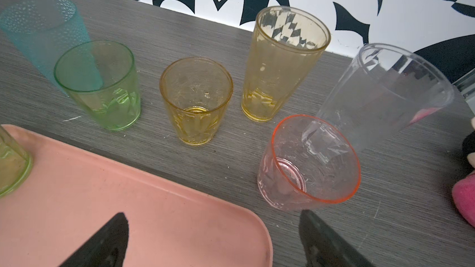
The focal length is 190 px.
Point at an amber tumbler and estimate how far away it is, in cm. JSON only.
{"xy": [290, 35], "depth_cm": 25.1}
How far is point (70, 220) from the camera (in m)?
0.21
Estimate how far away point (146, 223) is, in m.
0.21
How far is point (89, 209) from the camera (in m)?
0.21
